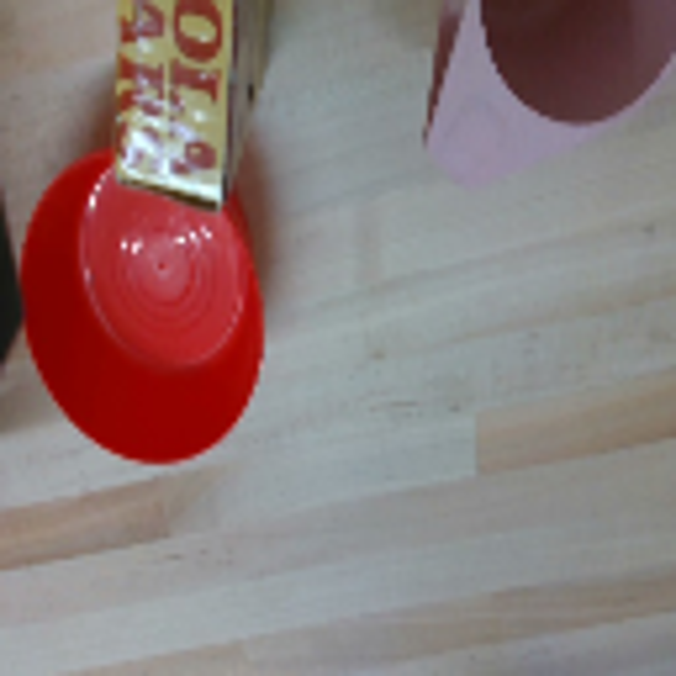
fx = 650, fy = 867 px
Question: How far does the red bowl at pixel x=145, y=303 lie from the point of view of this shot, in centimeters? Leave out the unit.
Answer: 34.4

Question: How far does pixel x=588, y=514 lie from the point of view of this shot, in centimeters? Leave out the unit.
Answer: 39.1

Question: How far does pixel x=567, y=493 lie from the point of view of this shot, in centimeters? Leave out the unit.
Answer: 38.6

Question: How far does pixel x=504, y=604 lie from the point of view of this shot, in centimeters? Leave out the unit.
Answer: 41.6

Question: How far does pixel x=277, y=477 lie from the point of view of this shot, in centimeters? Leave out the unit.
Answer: 38.5

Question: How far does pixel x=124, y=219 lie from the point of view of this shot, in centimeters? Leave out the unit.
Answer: 33.2

